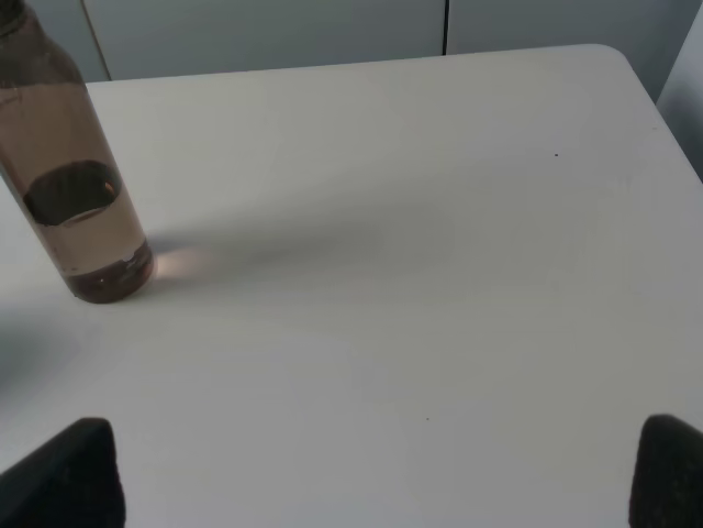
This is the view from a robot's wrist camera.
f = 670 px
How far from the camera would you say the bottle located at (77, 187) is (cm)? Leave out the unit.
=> 38.6
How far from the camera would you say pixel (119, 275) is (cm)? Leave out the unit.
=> 45.0
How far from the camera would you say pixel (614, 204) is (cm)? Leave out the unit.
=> 52.1
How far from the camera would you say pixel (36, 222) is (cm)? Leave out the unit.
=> 39.9
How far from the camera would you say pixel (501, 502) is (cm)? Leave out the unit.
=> 37.7
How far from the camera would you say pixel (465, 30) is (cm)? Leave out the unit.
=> 72.7
